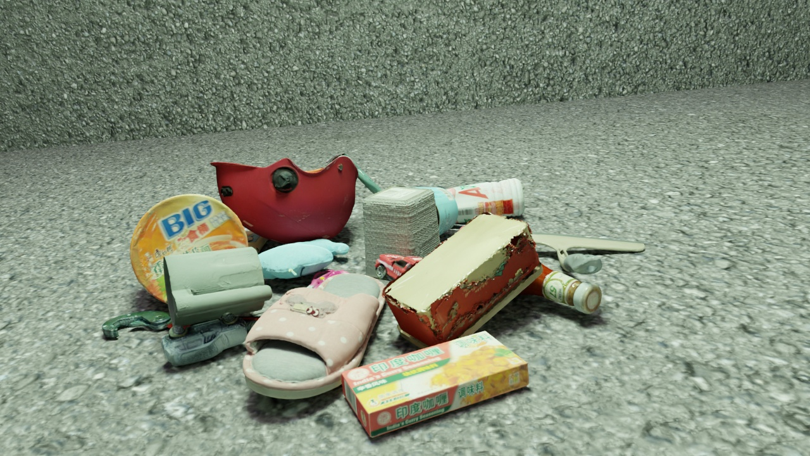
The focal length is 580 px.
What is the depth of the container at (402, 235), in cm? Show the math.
Edges: (376, 193), (375, 276)
True size ≈ 11.9 cm
Size in pixels = √((376 - 375)² + (276 - 193)²) = 83 px
Distance from the camera = focal length × true size / size in pixels = 580 × 11.9 / 83 = 83.2 cm
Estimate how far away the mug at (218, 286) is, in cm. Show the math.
Edges: (167, 301), (271, 288)
True size ≈ 12.1 cm
Size in pixels = √((271 - 167)² + (301 - 288)²) = 105 px
Distance from the camera = focal length × true size / size in pixels = 580 × 12.1 / 105 = 66.8 cm
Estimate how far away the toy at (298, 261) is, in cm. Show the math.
Edges: (260, 264), (349, 249)
True size ≈ 13.1 cm
Size in pixels = √((349 - 260)² + (264 - 249)²) = 90 px
Distance from the camera = focal length × true size / size in pixels = 580 × 13.1 / 90 = 84.4 cm
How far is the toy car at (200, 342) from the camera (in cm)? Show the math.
Edges: (162, 348), (249, 328)
True size ≈ 9.7 cm
Size in pixels = √((249 - 162)² + (348 - 328)²) = 89 px
Distance from the camera = focal length × true size / size in pixels = 580 × 9.7 / 89 = 63.2 cm
